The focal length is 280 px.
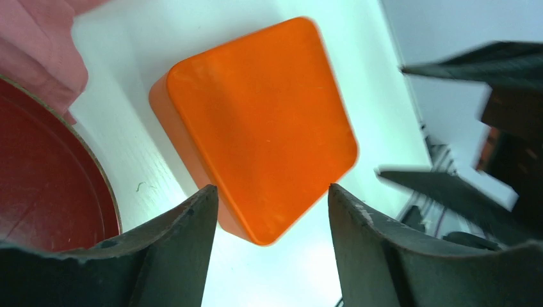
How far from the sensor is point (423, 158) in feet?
1.901

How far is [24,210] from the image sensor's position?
0.203 m

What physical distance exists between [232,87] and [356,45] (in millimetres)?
298

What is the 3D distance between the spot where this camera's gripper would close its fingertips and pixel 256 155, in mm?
111

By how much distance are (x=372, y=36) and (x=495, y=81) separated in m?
0.363

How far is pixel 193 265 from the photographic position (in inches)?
4.02

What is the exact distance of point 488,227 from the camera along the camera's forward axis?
0.610 feet

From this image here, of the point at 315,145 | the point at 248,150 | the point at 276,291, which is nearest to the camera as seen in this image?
the point at 248,150

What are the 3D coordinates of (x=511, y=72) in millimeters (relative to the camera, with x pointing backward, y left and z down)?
(-158, -136, -47)

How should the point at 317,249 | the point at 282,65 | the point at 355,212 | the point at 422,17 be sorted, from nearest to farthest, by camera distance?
the point at 355,212
the point at 282,65
the point at 317,249
the point at 422,17

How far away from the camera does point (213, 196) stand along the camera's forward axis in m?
0.135

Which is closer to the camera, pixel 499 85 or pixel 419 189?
pixel 499 85

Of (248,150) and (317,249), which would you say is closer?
(248,150)

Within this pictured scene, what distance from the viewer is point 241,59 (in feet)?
0.814

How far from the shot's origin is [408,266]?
2.34 inches

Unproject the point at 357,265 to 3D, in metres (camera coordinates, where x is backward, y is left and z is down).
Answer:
(-0.096, -0.029, 0.039)

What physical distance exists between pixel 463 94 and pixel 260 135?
20.47 inches

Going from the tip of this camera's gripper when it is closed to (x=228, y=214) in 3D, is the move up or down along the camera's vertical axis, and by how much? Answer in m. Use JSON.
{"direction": "down", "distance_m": 0.037}

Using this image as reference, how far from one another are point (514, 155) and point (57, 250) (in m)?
0.357

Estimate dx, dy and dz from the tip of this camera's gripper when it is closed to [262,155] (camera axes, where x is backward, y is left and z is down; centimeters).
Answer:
(-11.3, 1.0, -1.7)

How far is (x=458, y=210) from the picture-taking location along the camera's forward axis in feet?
0.636

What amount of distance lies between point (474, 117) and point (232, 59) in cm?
57.5

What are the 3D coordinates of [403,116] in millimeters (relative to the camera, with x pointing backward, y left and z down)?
(-538, -250, -75)

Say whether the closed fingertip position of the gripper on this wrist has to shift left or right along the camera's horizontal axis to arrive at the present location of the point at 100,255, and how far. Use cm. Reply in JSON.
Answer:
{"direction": "left", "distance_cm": 3.5}

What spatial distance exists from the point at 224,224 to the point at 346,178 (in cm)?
22.1

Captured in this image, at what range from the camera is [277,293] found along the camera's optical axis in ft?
1.134
